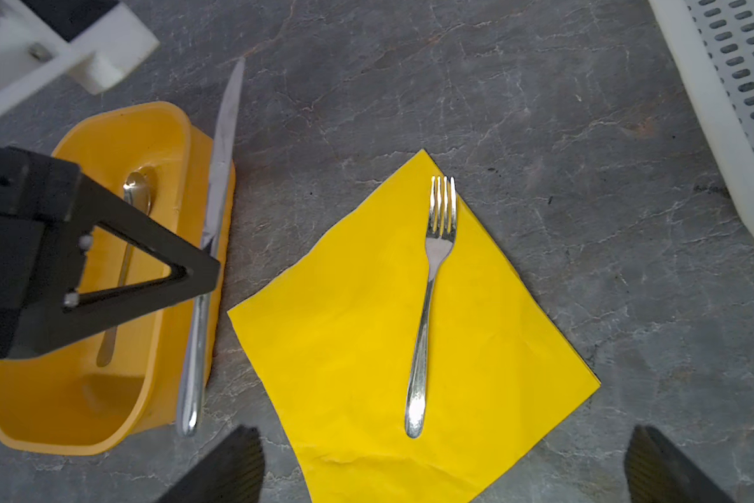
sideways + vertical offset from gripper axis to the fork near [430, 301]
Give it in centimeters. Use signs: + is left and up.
[+0.5, -10.4]
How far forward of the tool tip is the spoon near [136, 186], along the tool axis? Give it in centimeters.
30.9
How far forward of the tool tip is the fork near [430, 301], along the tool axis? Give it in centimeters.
17.8
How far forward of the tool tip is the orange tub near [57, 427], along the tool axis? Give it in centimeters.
17.0
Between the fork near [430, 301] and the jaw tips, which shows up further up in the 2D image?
the fork near [430, 301]
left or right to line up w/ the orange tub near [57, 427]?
left
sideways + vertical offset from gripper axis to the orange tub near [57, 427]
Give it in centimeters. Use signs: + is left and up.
[+30.1, -21.1]
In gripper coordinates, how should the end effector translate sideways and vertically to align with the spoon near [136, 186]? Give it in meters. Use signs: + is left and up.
[+0.284, -0.079]
